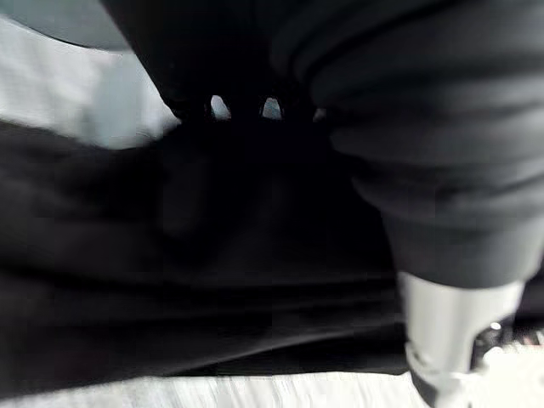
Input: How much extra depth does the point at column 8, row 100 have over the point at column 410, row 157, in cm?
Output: about 38.6 centimeters
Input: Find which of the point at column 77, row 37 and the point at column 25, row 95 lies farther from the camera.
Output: the point at column 25, row 95
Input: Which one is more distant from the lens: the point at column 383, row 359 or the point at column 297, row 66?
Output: the point at column 383, row 359
